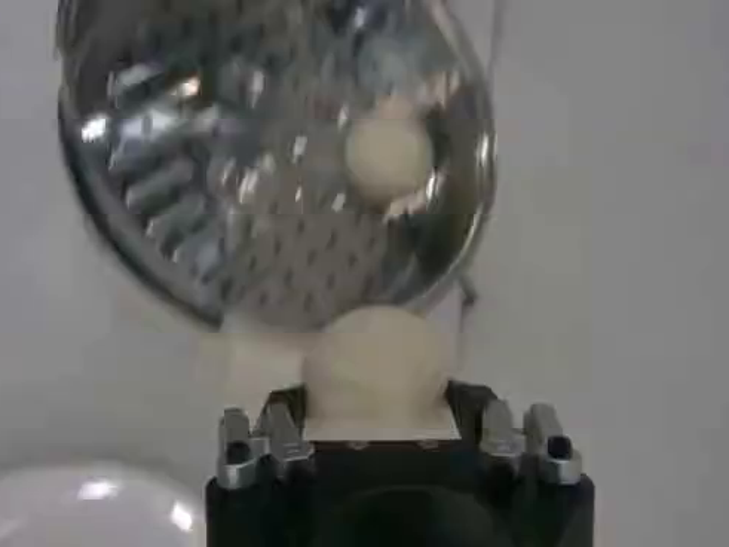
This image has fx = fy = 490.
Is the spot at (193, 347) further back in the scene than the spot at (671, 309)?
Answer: No.
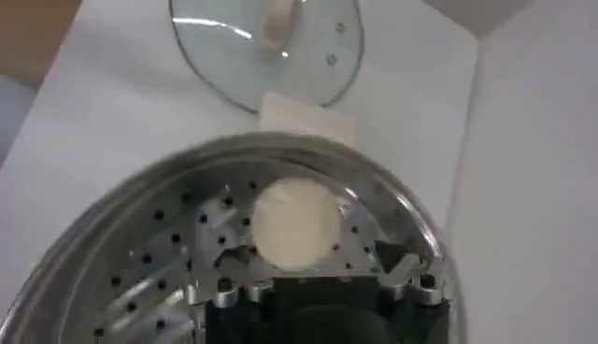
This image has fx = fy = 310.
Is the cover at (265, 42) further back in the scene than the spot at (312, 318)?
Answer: Yes.
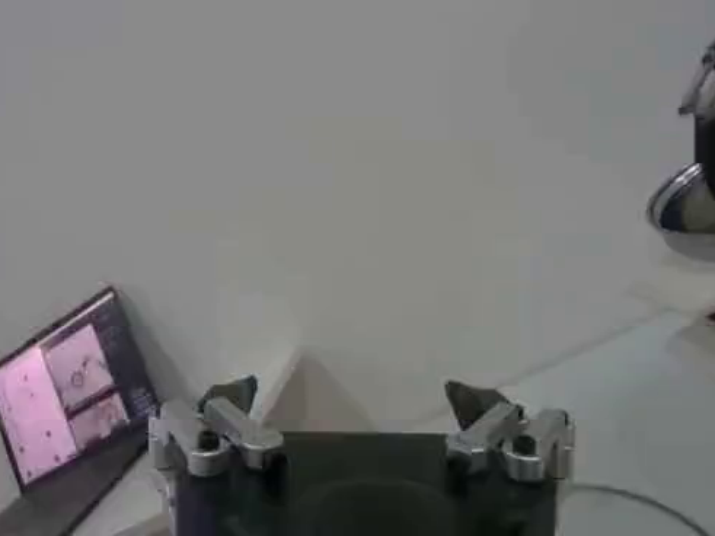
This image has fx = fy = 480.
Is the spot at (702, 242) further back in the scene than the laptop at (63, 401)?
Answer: No.
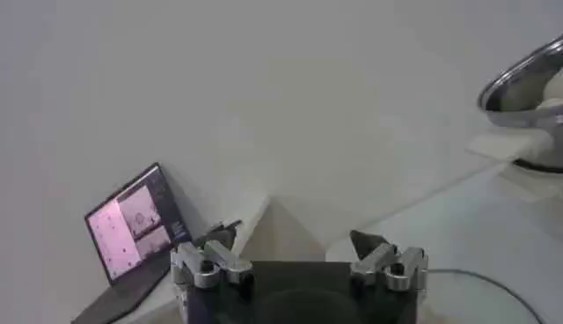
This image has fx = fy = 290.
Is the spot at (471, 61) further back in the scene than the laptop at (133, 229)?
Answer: No.
